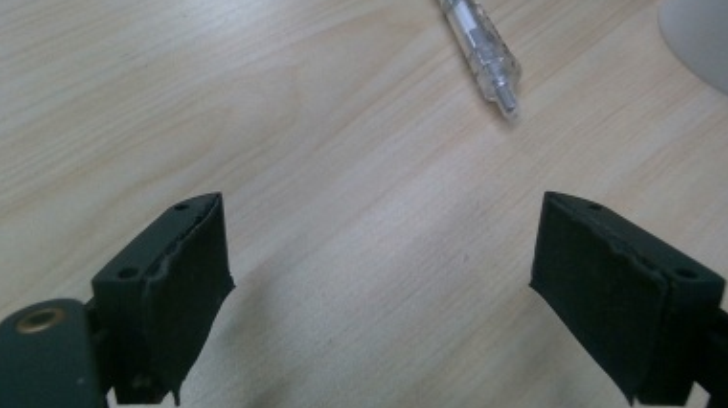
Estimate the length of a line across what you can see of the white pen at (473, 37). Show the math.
True size: about 1.3 cm
Edge pixels: (461, 44), (494, 28)
Size in the image = sqrt((494 - 461)^2 + (44 - 28)^2) = 37 px
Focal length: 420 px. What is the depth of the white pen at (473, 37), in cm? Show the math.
Distance = focal length * true size / size in the image = 420 * 1.3 / 37 = 14.8 cm
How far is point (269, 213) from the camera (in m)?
0.133
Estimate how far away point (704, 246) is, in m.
0.126
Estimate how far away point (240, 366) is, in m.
0.113
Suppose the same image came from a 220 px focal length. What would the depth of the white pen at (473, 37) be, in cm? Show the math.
Distance = focal length * true size / size in the image = 220 * 1.3 / 37 = 7.7 cm
